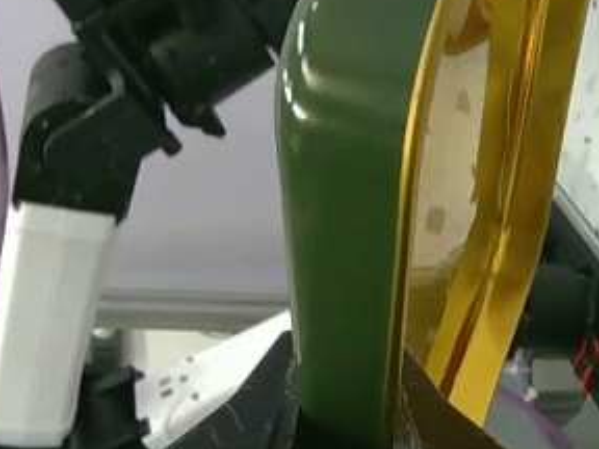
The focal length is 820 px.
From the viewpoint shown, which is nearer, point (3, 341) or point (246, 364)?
point (3, 341)

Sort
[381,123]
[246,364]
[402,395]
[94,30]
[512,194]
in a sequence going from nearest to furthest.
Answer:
[381,123]
[402,395]
[512,194]
[94,30]
[246,364]

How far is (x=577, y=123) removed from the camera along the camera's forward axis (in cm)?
61.9

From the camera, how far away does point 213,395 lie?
52.4 centimetres

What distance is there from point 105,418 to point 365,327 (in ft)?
1.562

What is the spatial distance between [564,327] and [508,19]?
403mm

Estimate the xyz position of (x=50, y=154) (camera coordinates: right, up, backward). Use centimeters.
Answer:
(-11.8, 3.3, -39.8)

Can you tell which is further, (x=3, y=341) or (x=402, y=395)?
(x=3, y=341)

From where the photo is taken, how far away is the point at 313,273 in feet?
0.287

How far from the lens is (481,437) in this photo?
0.091 metres

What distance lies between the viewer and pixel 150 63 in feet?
1.291

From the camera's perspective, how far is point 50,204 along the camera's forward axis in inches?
16.40

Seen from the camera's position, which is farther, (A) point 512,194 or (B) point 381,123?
(A) point 512,194

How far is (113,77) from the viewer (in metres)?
0.391

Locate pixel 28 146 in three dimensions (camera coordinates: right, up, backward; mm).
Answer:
(-127, 36, -394)

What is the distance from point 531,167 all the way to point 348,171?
188mm

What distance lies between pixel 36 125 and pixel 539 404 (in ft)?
1.363

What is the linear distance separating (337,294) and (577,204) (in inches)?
22.27

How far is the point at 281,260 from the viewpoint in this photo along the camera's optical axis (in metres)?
0.886

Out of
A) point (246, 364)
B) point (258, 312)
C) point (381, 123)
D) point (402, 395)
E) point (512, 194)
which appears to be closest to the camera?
point (381, 123)

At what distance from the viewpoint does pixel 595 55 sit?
0.600 meters

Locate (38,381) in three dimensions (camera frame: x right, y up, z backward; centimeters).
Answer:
(-14.8, -9.0, -47.3)
